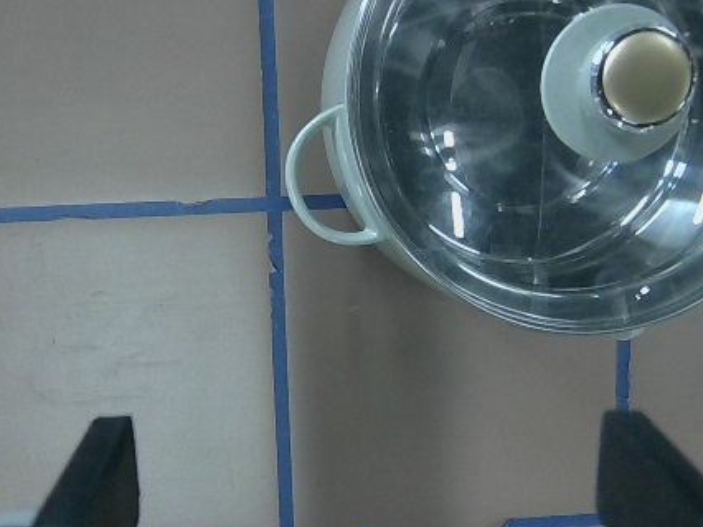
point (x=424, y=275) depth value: 0.381 meters.
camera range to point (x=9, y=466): 0.511 meters.
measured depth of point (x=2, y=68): 0.473 meters.
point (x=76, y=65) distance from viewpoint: 0.478 meters.
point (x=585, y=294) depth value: 0.409 meters.
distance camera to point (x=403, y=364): 0.530 meters.
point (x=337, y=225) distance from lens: 0.511 meters.
